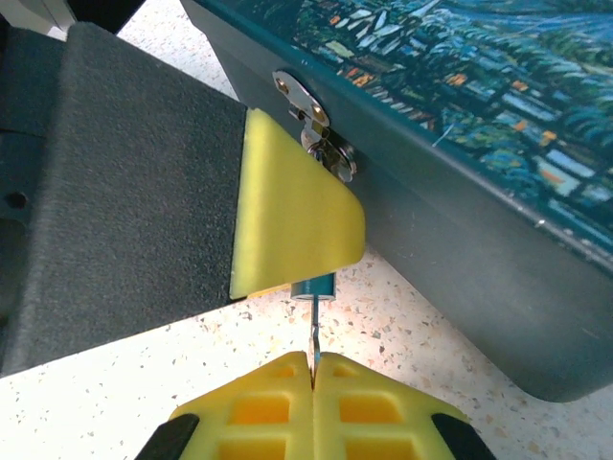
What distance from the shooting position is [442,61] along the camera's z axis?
7.2 centimetres

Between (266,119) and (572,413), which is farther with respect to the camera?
(572,413)

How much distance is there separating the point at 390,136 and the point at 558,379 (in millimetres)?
75

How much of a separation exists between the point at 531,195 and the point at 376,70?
3.8 cm

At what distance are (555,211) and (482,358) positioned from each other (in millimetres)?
81

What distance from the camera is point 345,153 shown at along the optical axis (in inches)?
3.77

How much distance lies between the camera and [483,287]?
92 mm

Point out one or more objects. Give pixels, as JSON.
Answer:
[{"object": "key", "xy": [314, 332]}]

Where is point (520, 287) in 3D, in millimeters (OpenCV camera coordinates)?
(45, 11, 79)

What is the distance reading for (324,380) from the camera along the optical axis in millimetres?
75

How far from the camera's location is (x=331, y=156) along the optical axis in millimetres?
100

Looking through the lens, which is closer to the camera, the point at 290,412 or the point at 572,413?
the point at 290,412

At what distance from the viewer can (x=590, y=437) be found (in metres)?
0.108

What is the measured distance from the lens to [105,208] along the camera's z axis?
0.058 m

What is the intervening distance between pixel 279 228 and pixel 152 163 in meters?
0.024

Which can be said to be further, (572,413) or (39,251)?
(572,413)

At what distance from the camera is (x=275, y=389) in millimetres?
73

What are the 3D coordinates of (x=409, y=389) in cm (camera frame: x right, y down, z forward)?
(2.0, 3.0, 7.2)
